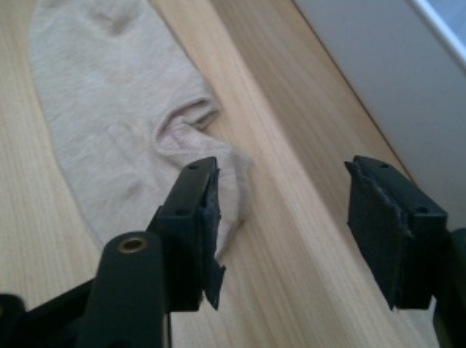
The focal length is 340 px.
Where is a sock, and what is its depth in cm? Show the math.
Location: (115, 119)
Edge pixels: (57, 157), (206, 81)
Size in the image = √((206 − 57)² + (157 − 81)²) = 167 px
Real size ≈ 8.9 cm
Depth = focal length × real size / size in the image = 340 × 8.9 / 167 = 18.1 cm
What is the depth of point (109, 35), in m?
0.203
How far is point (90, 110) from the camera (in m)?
0.186
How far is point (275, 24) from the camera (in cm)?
20.2
